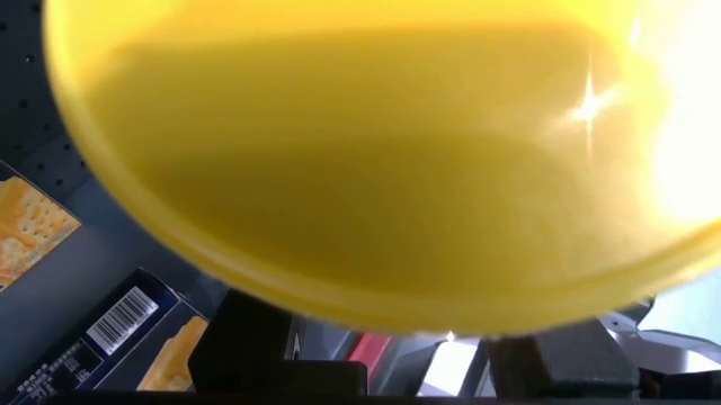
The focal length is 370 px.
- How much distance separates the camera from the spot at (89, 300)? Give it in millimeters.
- 296 mm
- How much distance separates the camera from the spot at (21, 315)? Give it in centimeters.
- 28.4 cm
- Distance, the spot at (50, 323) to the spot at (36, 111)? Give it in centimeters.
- 16.8 cm
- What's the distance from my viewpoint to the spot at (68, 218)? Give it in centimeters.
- 30.3 cm
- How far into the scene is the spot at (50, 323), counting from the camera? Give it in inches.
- 11.3 in
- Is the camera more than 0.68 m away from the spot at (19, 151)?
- nope
